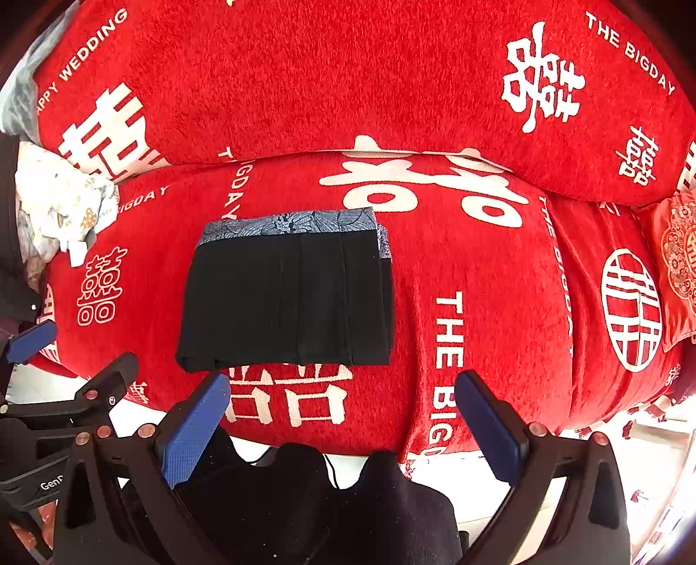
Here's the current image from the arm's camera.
Of the spot at (132, 306) and the spot at (440, 419), the one with the larger depth is the spot at (132, 306).
Looking at the spot at (493, 285) and the spot at (252, 348), the camera sits closer to the spot at (252, 348).
The distance between the camera and the spot at (244, 121) comes out to 14.5 inches.
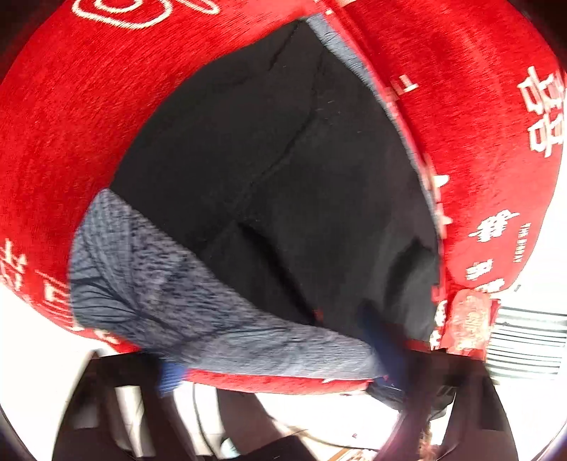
Of the spot at (312, 369) and the spot at (456, 316), the one with the larger depth is the spot at (456, 316).
Looking at the spot at (226, 360) and the spot at (436, 94), the camera sits closer to the spot at (226, 360).
The distance between the camera and the spot at (160, 325) comes out to 2.4 inches.
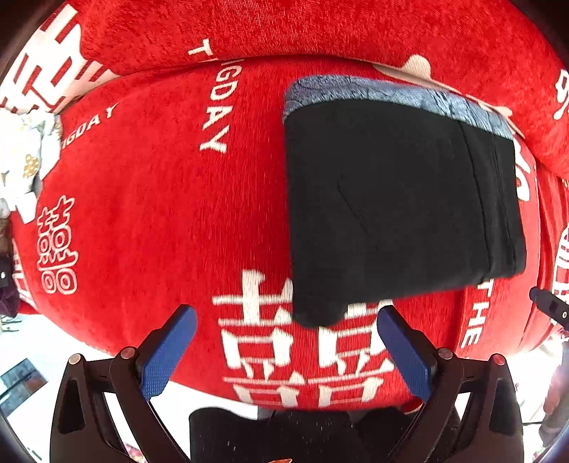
Of the spot at (190, 134) and the spot at (456, 223), the one with the larger depth is the spot at (190, 134).
Looking at the spot at (184, 222) and the spot at (319, 312), the camera sits closer to the spot at (319, 312).
The distance between the camera and the spot at (186, 313) comes out to 4.0 inches.
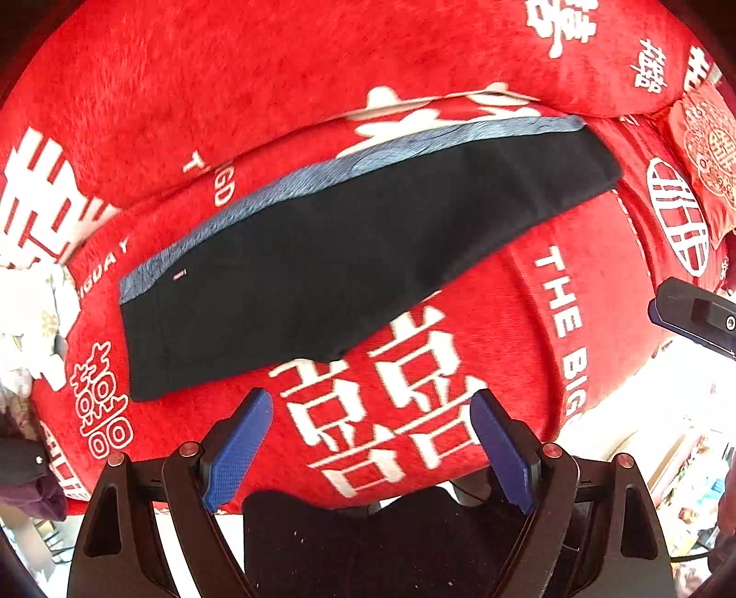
Of the spot at (351, 347) and the spot at (305, 149), the one with the larger depth is the spot at (305, 149).
Looking at the spot at (239, 348) and the spot at (341, 120), the camera sits closer to the spot at (239, 348).
The distance between the camera and the spot at (320, 486) comes out to 10.7 inches.
